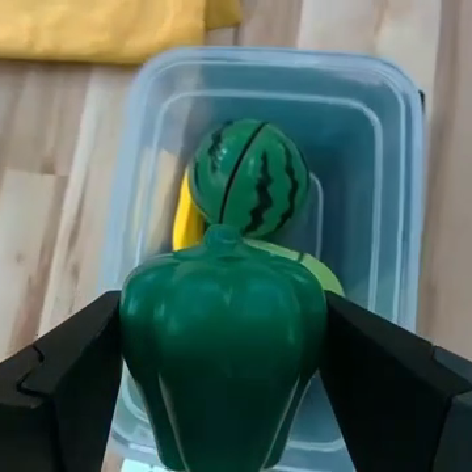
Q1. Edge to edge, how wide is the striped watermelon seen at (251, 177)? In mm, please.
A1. 58mm

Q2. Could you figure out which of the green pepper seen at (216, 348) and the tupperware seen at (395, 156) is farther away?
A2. the tupperware

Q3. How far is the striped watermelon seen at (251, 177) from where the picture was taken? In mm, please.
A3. 196mm

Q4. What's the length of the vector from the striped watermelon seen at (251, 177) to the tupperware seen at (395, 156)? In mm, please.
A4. 62mm

